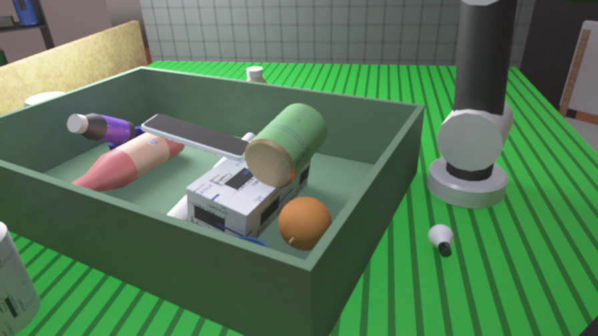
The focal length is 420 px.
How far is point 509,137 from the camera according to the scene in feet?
2.624

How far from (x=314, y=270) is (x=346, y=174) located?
366mm

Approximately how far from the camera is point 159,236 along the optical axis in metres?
0.413

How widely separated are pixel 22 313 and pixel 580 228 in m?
0.679

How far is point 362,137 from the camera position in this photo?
2.310 ft

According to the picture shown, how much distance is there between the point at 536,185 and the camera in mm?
649

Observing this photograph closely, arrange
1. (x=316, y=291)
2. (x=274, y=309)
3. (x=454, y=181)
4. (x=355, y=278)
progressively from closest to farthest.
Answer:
(x=316, y=291), (x=274, y=309), (x=355, y=278), (x=454, y=181)

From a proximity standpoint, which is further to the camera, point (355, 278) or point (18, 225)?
point (18, 225)

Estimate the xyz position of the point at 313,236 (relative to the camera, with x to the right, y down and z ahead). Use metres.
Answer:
(0.017, 0.081, 0.493)

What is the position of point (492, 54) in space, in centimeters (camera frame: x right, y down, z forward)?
(24.1, -14.1, 51.6)

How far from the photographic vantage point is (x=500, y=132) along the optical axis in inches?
21.08

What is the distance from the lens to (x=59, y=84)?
1.035m

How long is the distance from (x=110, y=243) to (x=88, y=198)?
58mm

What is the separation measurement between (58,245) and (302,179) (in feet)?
1.123

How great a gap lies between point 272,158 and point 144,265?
191 millimetres

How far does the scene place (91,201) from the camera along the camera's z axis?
444 mm

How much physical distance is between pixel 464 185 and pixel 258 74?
420 mm

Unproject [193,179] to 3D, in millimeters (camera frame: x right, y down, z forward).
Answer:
(-176, 20, 695)

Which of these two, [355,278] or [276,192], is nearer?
[355,278]

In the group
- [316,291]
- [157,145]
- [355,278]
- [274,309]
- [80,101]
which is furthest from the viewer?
[80,101]

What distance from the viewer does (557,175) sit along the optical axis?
67.3 cm

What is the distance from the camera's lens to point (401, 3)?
1.171 meters
